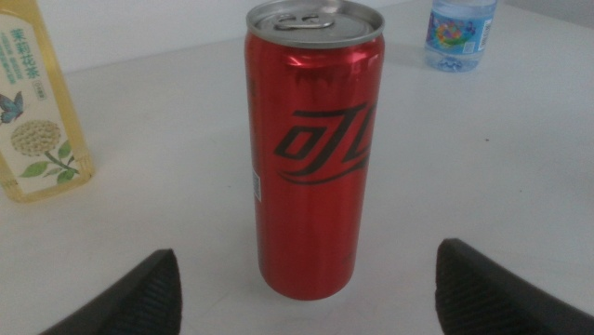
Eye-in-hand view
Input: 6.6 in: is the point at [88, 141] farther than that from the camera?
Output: Yes.
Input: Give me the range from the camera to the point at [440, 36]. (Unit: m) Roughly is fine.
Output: It's roughly 0.46 m from the lens.
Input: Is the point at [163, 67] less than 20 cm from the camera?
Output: No.
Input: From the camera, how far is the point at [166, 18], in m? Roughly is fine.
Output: The point at [166, 18] sits about 0.51 m away.
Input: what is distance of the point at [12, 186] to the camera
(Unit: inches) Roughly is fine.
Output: It's about 12 in away.
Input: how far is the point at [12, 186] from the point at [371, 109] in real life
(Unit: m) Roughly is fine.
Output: approx 0.26 m
